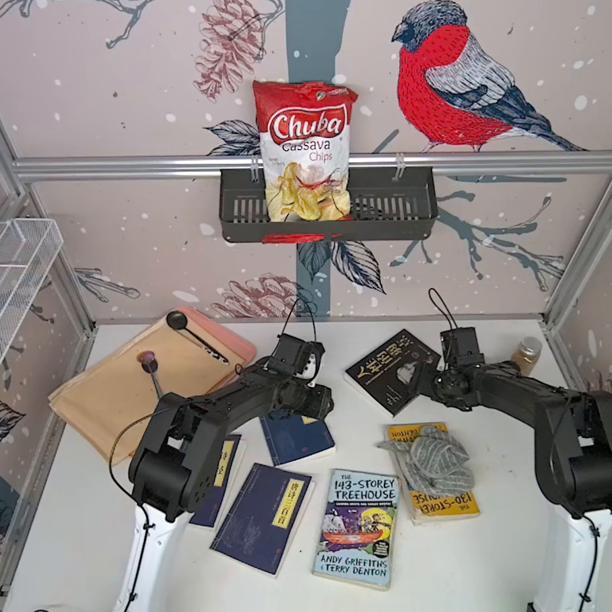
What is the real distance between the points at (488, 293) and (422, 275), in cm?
18.1
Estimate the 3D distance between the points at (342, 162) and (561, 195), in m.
0.521
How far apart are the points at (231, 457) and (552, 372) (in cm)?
76.2
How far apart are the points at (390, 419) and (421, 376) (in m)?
0.128
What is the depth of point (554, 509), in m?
0.601
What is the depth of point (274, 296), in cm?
124.4
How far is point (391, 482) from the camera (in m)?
0.913
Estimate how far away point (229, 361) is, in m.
1.146
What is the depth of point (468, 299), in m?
1.234
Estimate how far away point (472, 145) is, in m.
0.962
